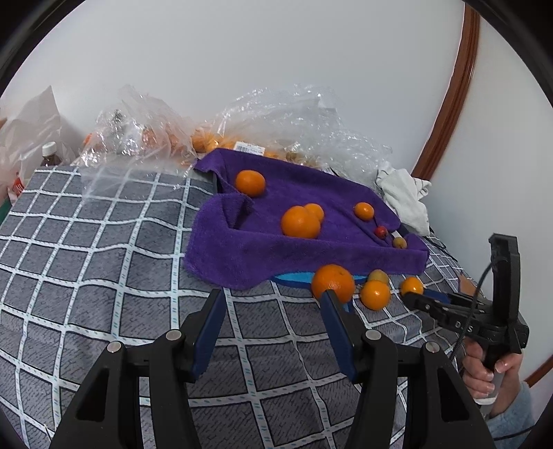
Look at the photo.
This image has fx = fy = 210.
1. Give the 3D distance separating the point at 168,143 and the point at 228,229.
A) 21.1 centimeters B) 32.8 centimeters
A
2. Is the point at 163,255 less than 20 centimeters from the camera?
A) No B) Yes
B
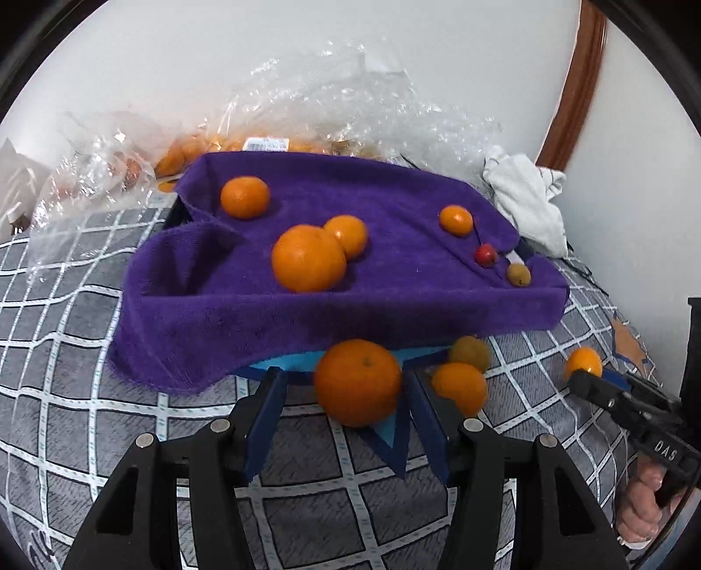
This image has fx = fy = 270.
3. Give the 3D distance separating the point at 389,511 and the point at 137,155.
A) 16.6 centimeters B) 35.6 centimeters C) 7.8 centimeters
B
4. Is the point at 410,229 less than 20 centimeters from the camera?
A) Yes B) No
B
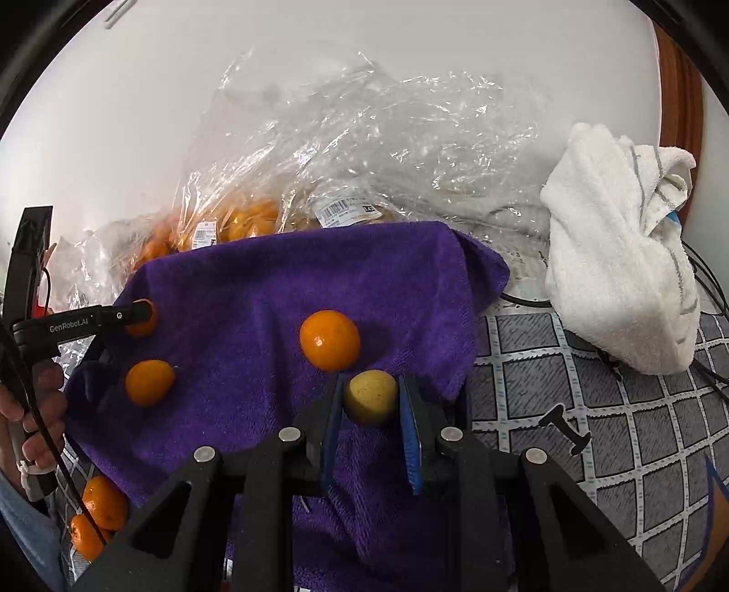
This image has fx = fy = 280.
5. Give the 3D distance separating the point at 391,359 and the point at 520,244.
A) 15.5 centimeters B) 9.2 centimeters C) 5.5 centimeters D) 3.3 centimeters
A
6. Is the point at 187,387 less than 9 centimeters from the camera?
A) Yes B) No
B
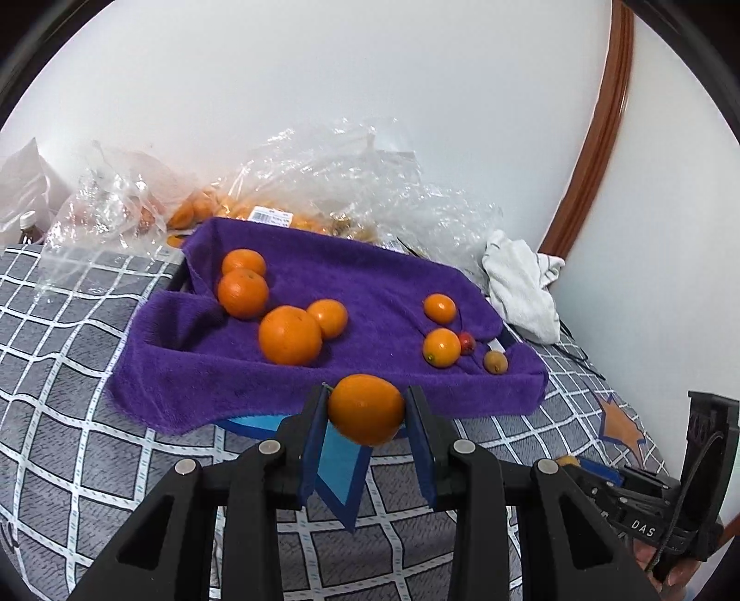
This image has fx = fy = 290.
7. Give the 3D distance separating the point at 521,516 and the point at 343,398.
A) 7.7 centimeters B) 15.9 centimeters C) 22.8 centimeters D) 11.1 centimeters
A
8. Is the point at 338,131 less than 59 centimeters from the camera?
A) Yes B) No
A
